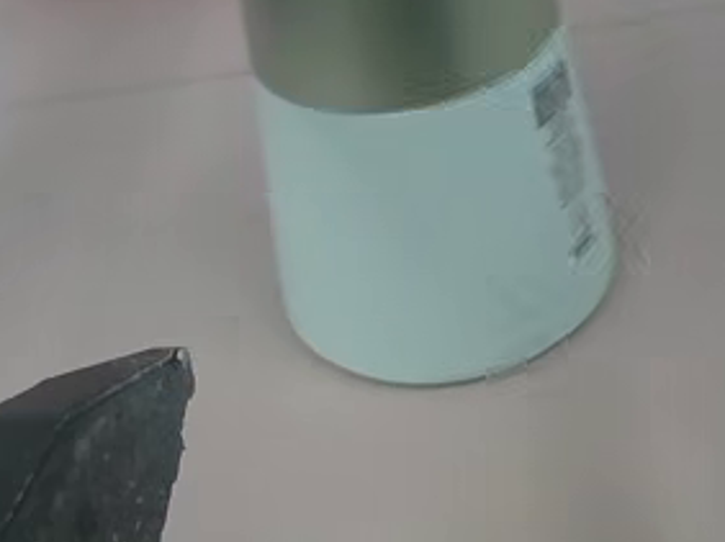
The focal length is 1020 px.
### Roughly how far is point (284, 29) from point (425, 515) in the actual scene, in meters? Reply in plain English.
It's about 0.095 m.

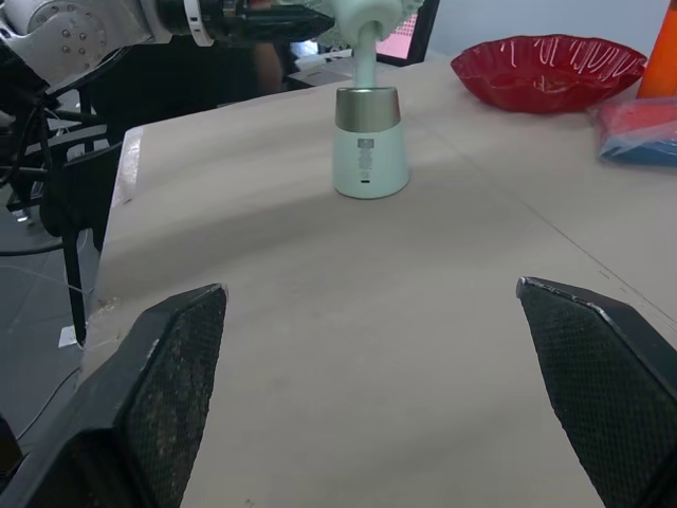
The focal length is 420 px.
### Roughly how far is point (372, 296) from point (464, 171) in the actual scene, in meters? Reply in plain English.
It's about 0.204 m.

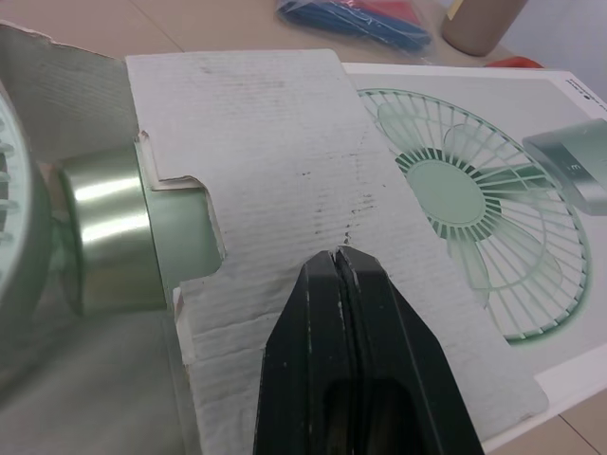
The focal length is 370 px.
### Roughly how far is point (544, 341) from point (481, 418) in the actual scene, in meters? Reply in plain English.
It's about 0.046 m.

